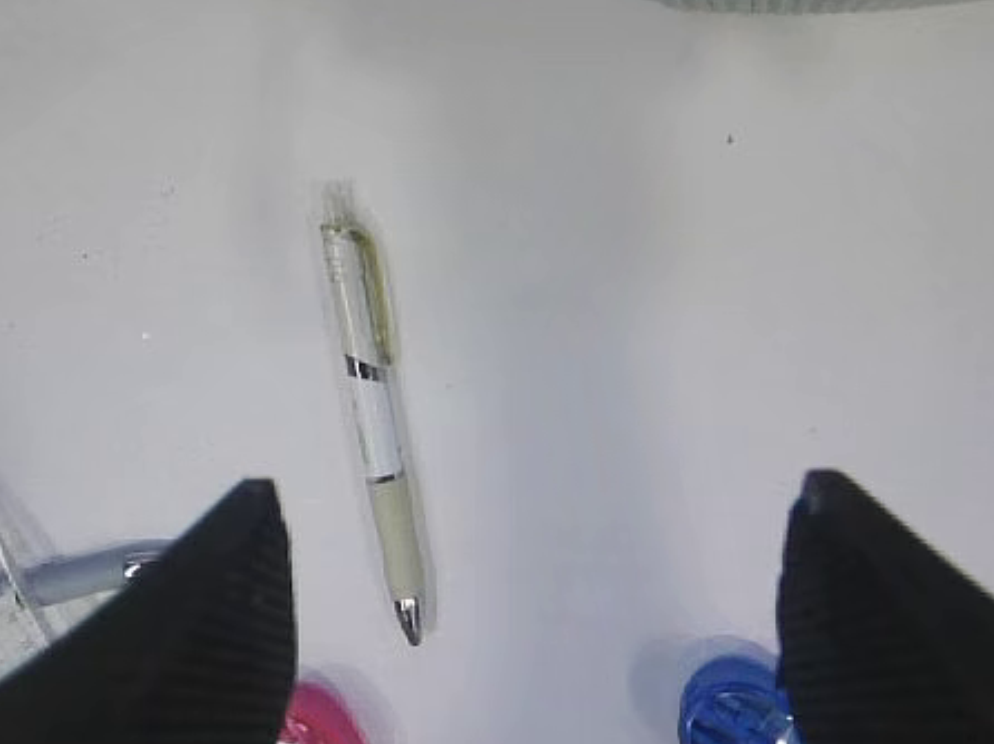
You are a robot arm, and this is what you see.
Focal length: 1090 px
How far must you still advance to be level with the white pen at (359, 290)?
8.7 inches.
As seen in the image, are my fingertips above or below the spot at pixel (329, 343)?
Below.
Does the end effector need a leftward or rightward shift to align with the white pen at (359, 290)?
Left.
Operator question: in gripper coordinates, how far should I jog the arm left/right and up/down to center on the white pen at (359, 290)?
Left: 2.0 inches / down: 3.0 inches.
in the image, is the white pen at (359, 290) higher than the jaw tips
Yes.
